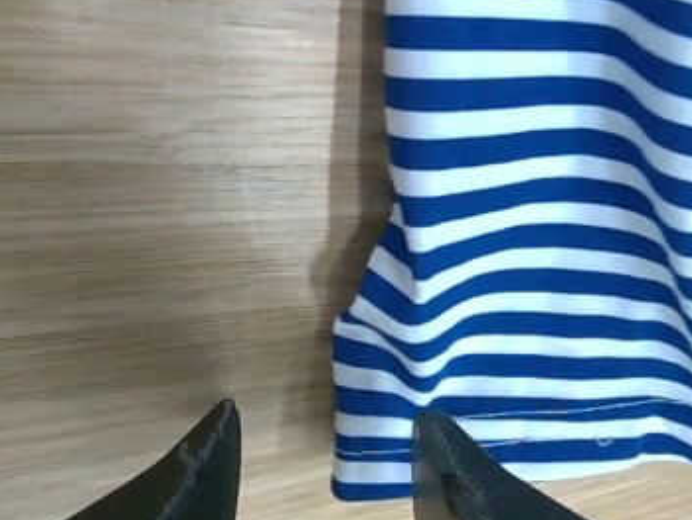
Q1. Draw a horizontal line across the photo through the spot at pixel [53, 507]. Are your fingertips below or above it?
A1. Above

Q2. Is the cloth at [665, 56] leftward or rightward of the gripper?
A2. Right

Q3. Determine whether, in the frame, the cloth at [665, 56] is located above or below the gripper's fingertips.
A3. Above

